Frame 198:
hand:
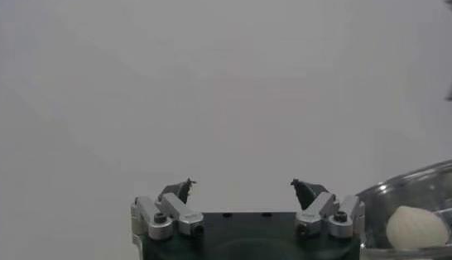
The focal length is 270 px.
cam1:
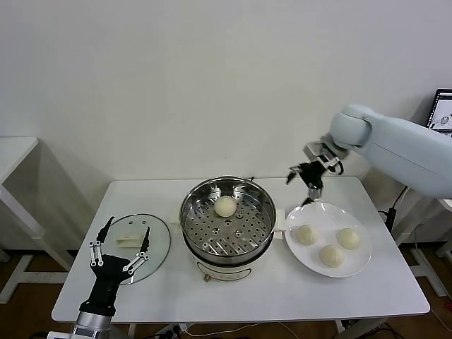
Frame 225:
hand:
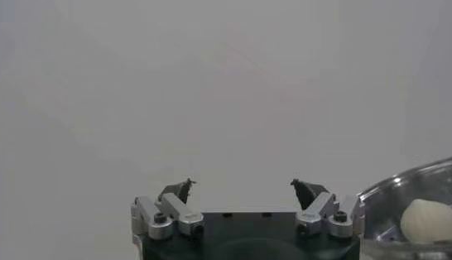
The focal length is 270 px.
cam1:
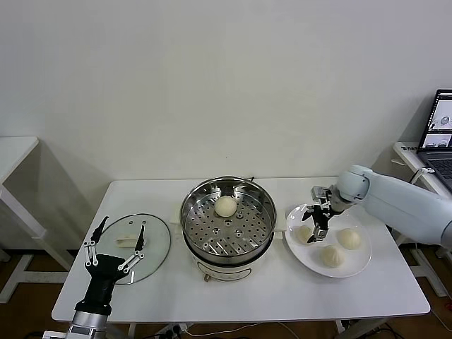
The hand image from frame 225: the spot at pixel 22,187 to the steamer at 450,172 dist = 29.8 in
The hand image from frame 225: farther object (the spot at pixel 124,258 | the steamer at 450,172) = the spot at pixel 124,258
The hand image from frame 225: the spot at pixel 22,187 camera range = 20.7 in
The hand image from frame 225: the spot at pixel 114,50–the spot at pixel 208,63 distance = 7.3 in
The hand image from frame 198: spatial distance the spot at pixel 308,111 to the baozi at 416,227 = 14.8 in
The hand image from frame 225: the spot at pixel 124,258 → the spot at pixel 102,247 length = 1.9 in
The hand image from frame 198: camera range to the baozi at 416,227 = 14.8 in
